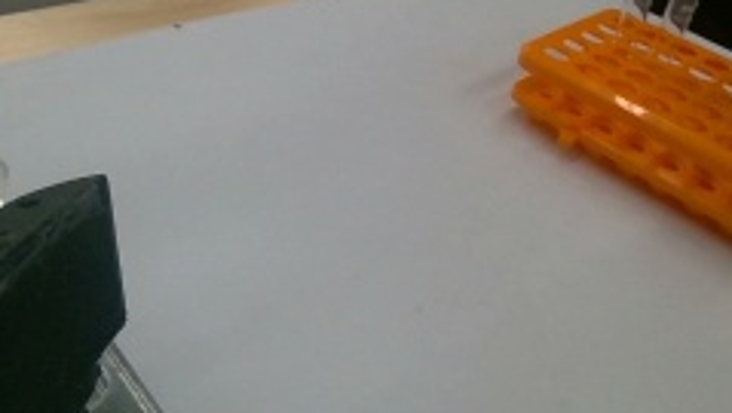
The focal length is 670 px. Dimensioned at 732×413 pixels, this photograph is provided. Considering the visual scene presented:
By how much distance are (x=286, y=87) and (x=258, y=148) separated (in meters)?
0.068

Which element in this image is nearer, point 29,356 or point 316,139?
point 29,356

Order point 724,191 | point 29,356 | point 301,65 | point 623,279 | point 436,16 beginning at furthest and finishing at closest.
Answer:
point 436,16 → point 301,65 → point 724,191 → point 623,279 → point 29,356

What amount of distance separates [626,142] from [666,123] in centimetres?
3.4

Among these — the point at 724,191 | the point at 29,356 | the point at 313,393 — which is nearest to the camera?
the point at 29,356

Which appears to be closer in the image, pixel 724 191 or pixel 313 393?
pixel 313 393

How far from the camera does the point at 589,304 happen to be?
316 mm

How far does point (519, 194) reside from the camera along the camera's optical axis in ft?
1.221

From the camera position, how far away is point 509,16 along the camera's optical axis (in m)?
0.552

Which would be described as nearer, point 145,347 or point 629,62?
point 145,347

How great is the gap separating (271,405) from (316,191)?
0.129m

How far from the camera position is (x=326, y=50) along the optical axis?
1.532 feet

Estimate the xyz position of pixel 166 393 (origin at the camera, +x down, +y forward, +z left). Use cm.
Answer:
(7.0, 25.1, 7.4)

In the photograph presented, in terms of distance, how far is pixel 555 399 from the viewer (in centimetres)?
27.3

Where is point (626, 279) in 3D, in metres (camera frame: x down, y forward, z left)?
(0.037, 0.333, -0.131)

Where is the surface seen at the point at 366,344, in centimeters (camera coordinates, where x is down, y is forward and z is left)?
(5.8, 28.1, 0.0)

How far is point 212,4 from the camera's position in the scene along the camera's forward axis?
1.778 feet

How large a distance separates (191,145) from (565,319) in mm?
214

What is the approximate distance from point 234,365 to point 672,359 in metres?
0.192

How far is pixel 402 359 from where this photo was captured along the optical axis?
278 millimetres

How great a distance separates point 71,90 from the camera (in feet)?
1.279

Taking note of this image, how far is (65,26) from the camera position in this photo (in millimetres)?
485

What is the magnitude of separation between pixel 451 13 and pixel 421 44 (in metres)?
0.067
